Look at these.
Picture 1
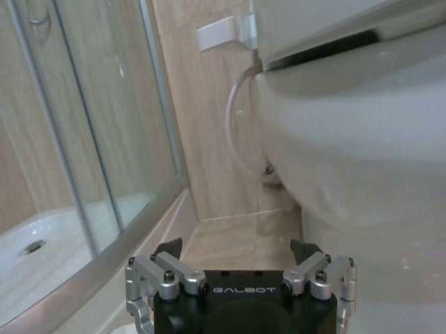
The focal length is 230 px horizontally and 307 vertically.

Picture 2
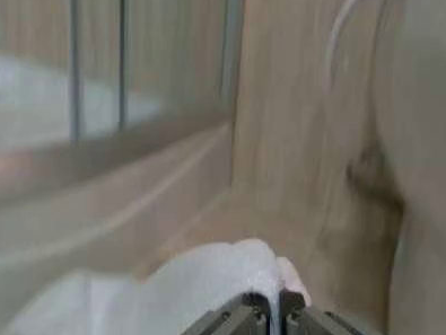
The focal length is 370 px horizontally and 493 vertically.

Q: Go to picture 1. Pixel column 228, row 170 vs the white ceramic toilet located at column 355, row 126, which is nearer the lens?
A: The white ceramic toilet located at column 355, row 126 is closer.
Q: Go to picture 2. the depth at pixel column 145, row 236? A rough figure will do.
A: The depth is 69 cm.
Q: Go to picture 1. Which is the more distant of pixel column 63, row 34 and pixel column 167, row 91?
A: Looks like pixel column 167, row 91.
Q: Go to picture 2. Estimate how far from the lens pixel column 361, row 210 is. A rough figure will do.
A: Estimated at 82 cm.
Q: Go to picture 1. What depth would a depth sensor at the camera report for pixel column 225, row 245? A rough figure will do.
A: About 82 cm.
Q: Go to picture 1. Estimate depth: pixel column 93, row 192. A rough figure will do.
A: 54 cm from the camera.
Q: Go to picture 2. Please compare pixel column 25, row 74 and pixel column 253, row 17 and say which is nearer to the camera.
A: Pixel column 253, row 17 is closest.
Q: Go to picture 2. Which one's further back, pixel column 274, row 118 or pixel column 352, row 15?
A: Pixel column 274, row 118 is farther.
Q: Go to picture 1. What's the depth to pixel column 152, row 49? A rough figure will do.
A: Pixel column 152, row 49 sits about 82 cm away.
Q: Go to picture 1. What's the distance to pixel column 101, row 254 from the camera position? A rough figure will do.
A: It's 54 cm away.
